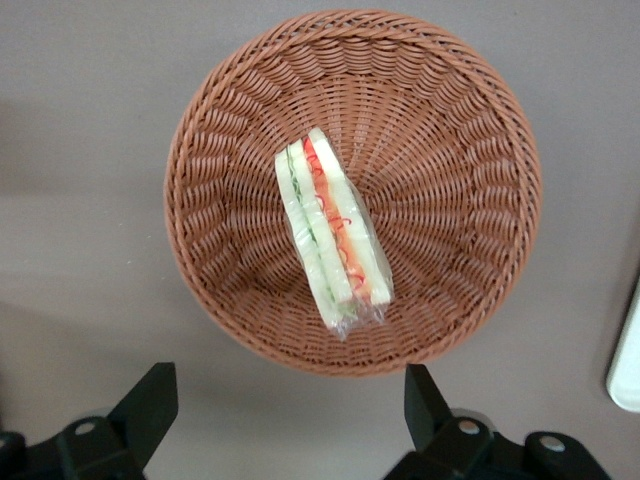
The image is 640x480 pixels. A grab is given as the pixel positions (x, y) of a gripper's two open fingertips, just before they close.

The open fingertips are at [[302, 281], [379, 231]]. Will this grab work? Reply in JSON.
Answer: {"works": true}

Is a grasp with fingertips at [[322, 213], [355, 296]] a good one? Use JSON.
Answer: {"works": false, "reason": "finger_hits_object"}

